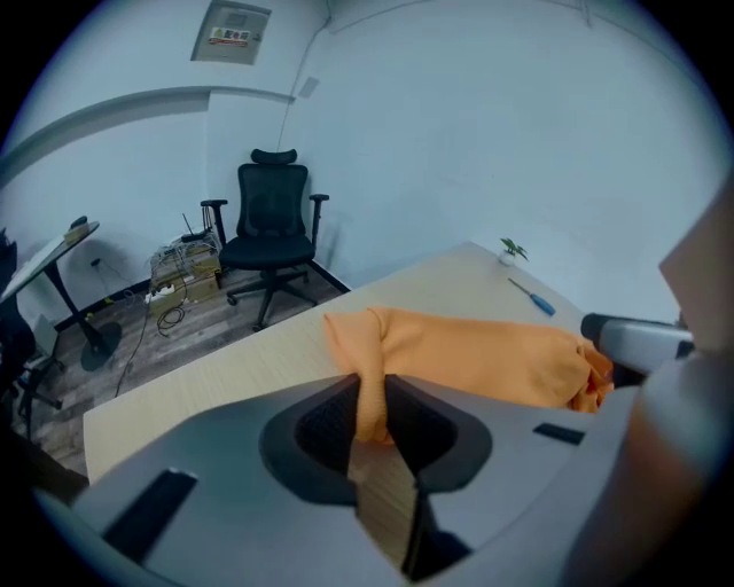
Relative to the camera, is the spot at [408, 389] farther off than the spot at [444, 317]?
no
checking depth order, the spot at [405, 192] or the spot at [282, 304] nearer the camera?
the spot at [405, 192]
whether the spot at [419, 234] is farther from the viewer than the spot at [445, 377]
yes
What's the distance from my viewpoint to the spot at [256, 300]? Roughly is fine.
~113 centimetres
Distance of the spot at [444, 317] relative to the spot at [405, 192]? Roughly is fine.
~80 centimetres
